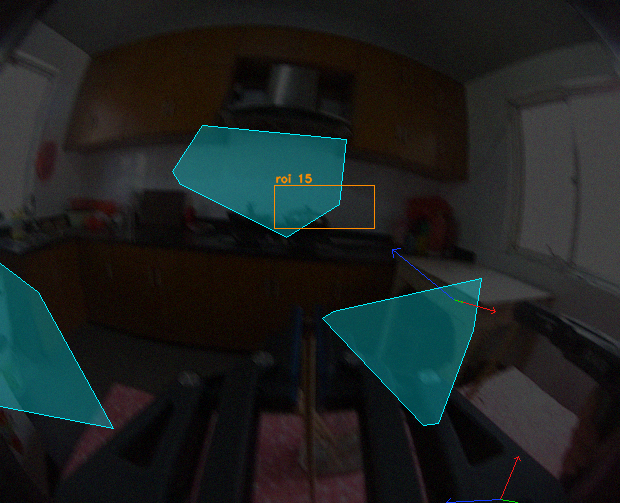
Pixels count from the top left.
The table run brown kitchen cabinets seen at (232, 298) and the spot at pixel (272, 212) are 0.78 metres apart.
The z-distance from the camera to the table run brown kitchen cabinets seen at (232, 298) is 1.37 metres.
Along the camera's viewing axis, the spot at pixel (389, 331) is 1.48 metres out.
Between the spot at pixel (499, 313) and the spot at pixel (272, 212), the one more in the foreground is the spot at pixel (499, 313).
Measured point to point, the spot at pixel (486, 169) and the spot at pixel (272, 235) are 1.75 metres apart.
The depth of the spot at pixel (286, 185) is 1.83 metres.
